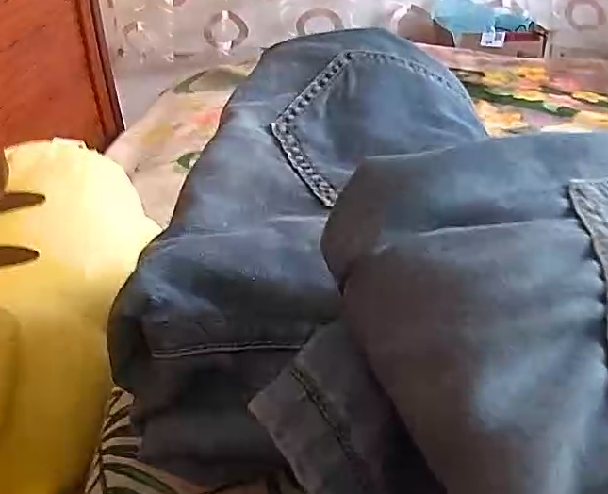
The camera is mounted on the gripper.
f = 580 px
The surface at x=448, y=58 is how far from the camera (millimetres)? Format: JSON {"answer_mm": 1271}
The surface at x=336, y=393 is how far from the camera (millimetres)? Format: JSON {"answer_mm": 139}
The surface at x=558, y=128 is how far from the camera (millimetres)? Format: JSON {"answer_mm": 955}
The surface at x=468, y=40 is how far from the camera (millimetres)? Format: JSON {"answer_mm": 1674}
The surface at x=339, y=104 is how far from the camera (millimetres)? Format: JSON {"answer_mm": 308}
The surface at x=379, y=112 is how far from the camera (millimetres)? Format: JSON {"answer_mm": 304}
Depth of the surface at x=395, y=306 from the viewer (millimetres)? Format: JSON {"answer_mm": 136}
